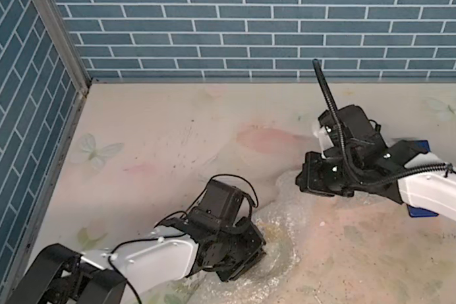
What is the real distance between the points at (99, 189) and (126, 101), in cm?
25.0
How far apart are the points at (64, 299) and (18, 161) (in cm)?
59.4
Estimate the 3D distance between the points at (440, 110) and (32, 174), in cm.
94.2
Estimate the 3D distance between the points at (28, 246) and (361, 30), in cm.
86.7
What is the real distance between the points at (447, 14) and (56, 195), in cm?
94.8
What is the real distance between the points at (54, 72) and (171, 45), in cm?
27.6
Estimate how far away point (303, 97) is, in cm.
120.9
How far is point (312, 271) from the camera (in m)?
0.92
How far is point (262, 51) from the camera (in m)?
1.20
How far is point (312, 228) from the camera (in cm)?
94.2
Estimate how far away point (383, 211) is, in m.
1.00
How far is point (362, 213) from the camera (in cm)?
99.9
